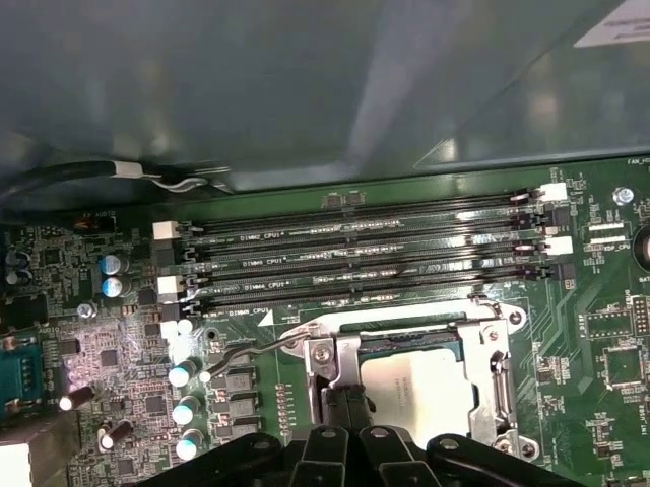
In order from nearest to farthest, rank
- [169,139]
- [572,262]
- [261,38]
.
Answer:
[261,38]
[169,139]
[572,262]

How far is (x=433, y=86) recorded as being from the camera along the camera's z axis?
0.273ft

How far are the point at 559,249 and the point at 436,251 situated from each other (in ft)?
0.150

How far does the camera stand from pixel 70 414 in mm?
162

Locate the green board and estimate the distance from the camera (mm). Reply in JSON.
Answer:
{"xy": [599, 335], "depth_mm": 171}

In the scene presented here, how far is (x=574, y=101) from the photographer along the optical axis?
99 millimetres

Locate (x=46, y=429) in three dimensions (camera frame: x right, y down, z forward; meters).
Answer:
(-0.103, 0.067, 0.148)

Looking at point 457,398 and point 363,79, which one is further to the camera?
point 457,398

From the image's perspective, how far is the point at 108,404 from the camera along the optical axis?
6.57 inches

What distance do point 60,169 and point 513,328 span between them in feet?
0.569

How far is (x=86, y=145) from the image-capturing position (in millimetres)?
105

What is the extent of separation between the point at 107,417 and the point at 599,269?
8.60 inches

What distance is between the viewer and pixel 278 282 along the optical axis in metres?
0.168

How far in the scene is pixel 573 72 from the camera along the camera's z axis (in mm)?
80

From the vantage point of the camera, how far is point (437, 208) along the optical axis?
168 millimetres

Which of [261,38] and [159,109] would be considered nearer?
[261,38]

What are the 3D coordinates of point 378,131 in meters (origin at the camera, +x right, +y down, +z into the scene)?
(0.015, -0.033, 0.111)

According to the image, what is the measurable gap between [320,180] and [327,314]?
56 mm
